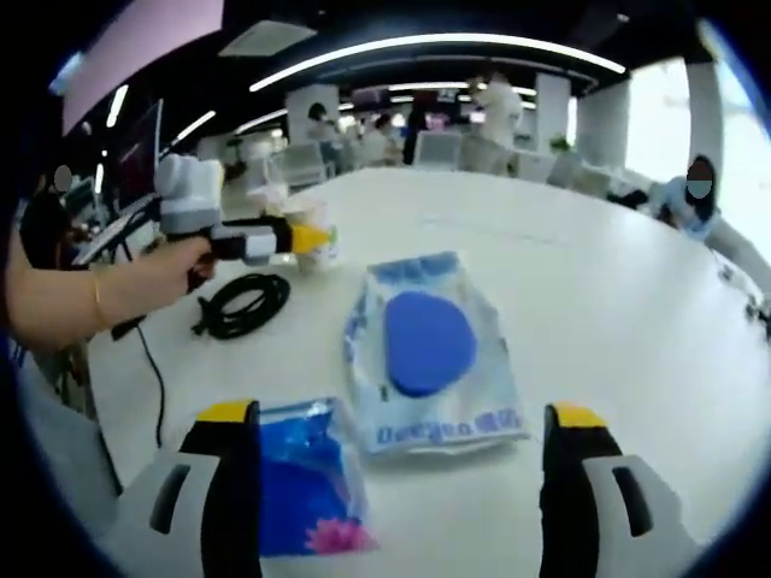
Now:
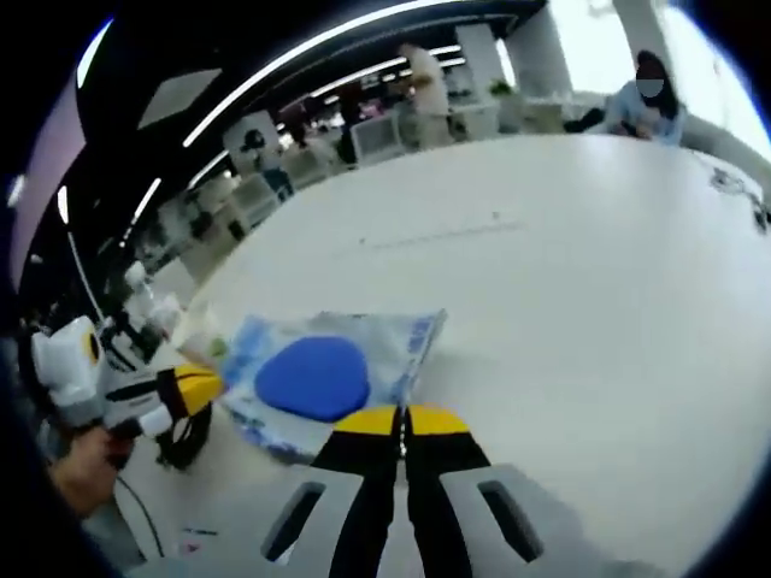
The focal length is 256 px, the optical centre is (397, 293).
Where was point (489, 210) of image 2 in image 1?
[544, 231]
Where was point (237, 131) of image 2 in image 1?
[303, 96]
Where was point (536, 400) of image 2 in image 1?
[582, 330]
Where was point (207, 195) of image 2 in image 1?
[249, 146]
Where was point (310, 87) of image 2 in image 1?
[389, 80]
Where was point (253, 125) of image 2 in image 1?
[320, 96]
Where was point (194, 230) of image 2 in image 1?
[230, 173]
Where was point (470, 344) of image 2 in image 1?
[540, 293]
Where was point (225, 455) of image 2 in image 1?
[310, 331]
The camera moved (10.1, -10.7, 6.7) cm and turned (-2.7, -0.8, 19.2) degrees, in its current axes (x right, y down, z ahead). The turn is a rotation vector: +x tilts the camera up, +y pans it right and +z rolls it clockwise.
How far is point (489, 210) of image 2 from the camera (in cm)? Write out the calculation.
Same point in image 1: (544, 231)
Lens distortion: too large to triangulate
Estimated depth ~ 33.9 cm
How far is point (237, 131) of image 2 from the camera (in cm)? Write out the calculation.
Same point in image 1: (303, 96)
Lens distortion: too large to triangulate
Estimated depth ~ 355.3 cm
